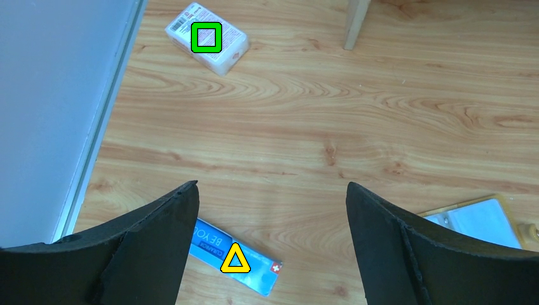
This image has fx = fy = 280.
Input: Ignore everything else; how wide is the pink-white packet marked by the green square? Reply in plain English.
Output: Looks like 7.3 cm.
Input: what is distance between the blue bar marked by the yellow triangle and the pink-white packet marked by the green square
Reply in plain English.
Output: They're about 30.7 cm apart.
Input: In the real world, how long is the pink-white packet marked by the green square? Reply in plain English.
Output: Probably 11.3 cm.
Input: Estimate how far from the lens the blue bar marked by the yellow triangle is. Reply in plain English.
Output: The depth is 30.6 cm.
